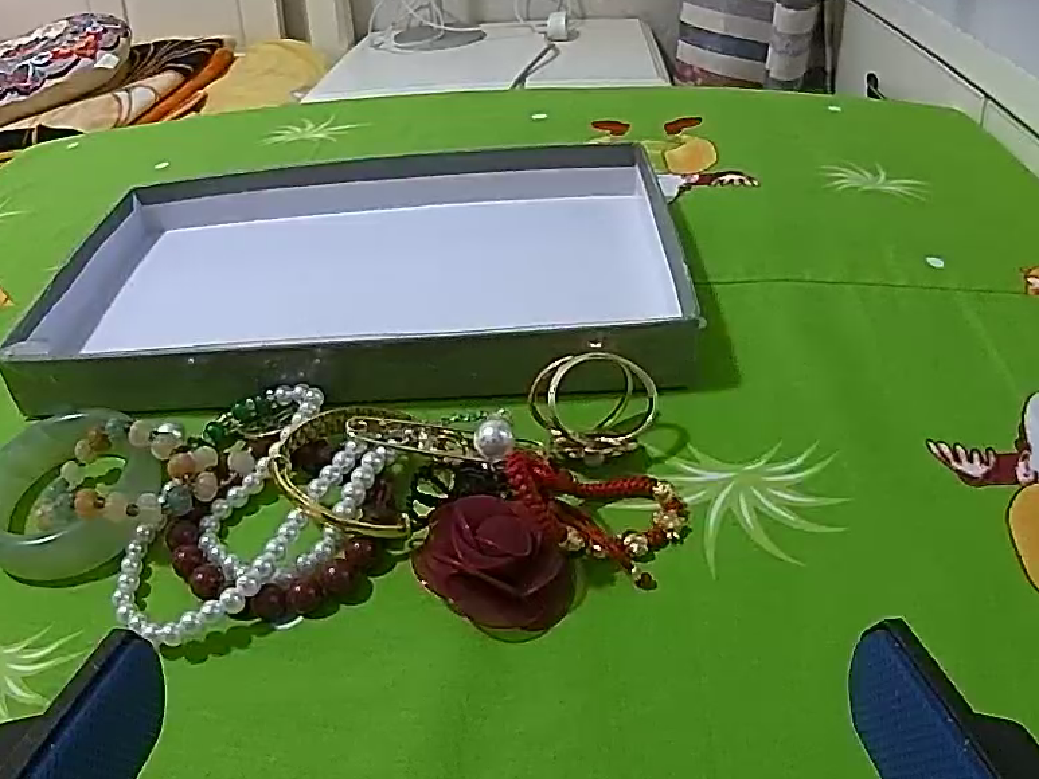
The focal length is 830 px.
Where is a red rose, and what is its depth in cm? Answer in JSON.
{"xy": [484, 559], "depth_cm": 23.3}
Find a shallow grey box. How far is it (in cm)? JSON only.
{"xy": [394, 280], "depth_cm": 38.8}
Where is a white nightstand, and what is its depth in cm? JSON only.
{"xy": [610, 55], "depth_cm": 117.7}
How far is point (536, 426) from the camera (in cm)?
30.5
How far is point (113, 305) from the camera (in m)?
0.40
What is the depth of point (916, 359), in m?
0.32
